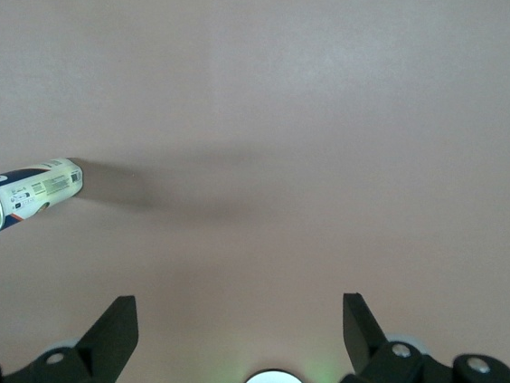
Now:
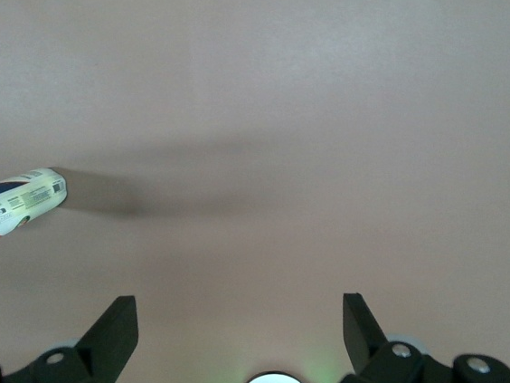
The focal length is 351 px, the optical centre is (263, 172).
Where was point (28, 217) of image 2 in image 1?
[48, 204]
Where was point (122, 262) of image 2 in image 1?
[132, 253]
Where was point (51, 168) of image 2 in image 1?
[69, 159]
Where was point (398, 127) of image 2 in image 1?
[405, 134]
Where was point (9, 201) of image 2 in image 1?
[32, 186]
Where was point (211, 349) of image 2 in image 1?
[214, 344]
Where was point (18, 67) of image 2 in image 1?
[45, 60]
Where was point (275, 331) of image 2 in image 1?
[278, 329]
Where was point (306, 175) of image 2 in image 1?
[315, 176]
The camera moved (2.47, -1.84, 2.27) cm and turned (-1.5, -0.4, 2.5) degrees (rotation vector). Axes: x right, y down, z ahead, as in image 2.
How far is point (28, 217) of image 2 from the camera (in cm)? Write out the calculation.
In image 1: (48, 204)
Lens distortion: small
With the camera's turn undone = (48, 204) rotated by (1.5, 0.4, -2.5) degrees = (53, 204)
Disparity in x = 53 − 28 = 25 px
Pixels from centre = 53 − 263 = -210 px
Depth = (focal length × move right − pixels from centre × move ahead) / disparity = (351 × 2.47 − (-210) × 2.27) / 25 = (866.97 − (-476.7)) / 25 = 1343.67 / 25 = 53.7 cm
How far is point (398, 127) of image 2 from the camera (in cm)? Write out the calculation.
In image 1: (405, 134)
Lens distortion: small
With the camera's turn undone = (405, 134) rotated by (1.5, 0.4, -2.5) degrees = (406, 118)
Disparity in y = 118 − 127 = -9 px, too small to triangulate
Estimated depth ≈ 58.4 cm
